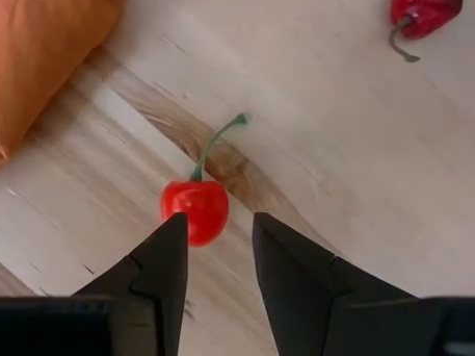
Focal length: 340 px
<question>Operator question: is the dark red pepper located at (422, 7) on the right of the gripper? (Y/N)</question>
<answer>Y.</answer>
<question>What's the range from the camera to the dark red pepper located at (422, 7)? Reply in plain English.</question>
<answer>Measured from the camera, the dark red pepper located at (422, 7) is 12.2 cm away.</answer>
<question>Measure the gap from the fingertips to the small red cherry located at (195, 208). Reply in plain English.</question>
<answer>Measured at the fingertips, my distance to the small red cherry located at (195, 208) is 2.1 cm.</answer>
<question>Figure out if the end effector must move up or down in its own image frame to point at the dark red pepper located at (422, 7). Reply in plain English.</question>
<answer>Going by the hand-eye camera, the hand must shift toward the dark red pepper located at (422, 7) up.</answer>
